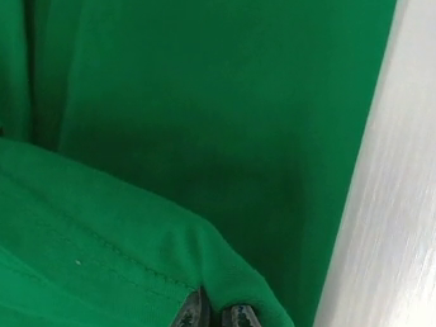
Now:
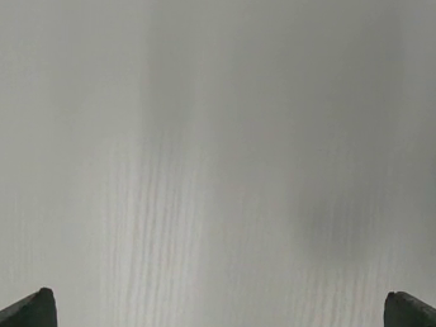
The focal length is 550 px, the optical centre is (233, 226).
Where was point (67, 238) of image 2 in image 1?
hidden
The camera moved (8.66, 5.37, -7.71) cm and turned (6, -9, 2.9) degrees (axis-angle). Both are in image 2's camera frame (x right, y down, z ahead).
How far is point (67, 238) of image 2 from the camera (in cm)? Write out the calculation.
Same point in image 1: hidden, so can't triangulate
Estimated depth ≈ 31.7 cm
